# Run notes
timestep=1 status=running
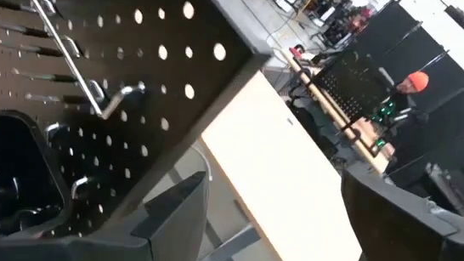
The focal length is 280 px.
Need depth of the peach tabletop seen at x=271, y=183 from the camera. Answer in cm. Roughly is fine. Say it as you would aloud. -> One hundred four centimetres.
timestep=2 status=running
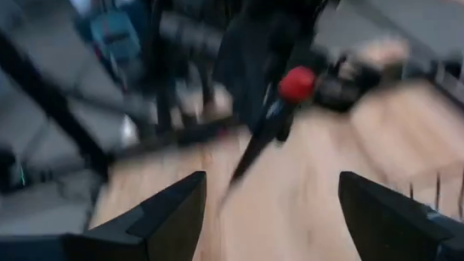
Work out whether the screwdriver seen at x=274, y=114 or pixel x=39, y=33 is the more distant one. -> Pixel x=39, y=33.
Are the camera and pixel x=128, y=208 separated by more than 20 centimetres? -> Yes.
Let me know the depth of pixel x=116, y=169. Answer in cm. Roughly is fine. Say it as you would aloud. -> Sixty-six centimetres.
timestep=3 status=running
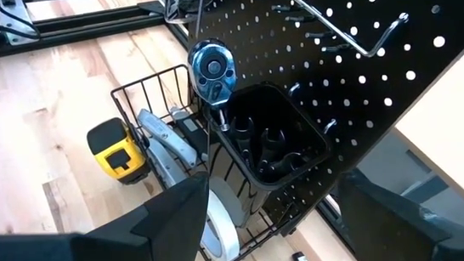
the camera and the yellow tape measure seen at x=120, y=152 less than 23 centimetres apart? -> No.
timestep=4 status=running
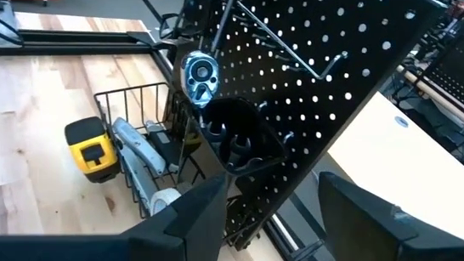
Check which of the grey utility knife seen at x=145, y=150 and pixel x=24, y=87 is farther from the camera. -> Pixel x=24, y=87.
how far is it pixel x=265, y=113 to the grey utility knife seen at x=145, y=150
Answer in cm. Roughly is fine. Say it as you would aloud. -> Twenty-six centimetres.
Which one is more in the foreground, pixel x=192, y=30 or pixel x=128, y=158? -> Pixel x=192, y=30.
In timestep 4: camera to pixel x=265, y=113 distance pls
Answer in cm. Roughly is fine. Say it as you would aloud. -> Thirty centimetres.
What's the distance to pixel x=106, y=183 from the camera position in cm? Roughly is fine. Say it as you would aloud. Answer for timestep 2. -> Sixty-three centimetres.
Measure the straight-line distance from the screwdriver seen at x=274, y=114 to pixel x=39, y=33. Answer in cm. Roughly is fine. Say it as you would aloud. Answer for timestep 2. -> Six hundred forty-two centimetres.
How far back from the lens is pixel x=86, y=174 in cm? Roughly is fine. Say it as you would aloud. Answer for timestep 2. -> Sixty-six centimetres.
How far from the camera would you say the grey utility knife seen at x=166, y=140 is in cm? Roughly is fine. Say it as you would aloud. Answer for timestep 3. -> Forty-five centimetres.
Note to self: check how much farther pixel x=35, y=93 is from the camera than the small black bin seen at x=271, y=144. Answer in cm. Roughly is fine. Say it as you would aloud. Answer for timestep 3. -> Twenty-eight centimetres.
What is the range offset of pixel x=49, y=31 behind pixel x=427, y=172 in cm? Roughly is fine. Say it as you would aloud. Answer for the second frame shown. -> Four hundred seventy-three centimetres.
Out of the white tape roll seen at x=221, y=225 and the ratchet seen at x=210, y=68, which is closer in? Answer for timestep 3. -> The ratchet.
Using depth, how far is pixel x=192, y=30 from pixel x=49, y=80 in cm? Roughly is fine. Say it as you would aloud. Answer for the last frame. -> Thirty-nine centimetres.
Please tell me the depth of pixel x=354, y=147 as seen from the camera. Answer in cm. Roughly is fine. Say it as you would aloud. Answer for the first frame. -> Two hundred one centimetres.
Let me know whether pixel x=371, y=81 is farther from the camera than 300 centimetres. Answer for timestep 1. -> No.
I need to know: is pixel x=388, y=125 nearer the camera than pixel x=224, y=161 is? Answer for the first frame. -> No.
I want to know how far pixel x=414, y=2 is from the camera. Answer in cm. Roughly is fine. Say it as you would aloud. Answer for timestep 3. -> Fifteen centimetres.
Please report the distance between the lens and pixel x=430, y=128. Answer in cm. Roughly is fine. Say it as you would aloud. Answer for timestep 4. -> Two hundred one centimetres.
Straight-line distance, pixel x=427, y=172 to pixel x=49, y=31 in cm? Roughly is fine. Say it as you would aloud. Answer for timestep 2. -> Six hundred twenty-two centimetres.
